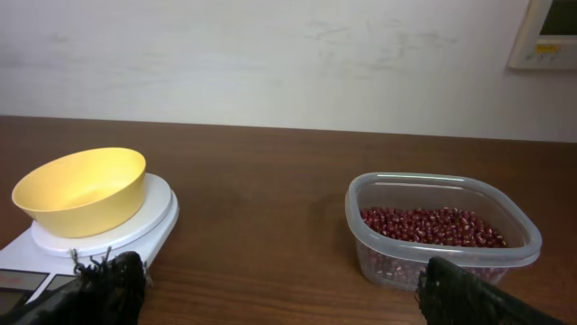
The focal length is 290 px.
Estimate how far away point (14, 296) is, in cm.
25.4
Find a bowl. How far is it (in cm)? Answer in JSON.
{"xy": [78, 194], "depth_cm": 34.1}
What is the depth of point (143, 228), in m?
0.31
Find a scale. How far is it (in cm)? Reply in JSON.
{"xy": [37, 264], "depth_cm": 27.9}
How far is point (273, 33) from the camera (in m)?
0.55
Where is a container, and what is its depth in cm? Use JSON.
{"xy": [393, 258], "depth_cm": 25.1}
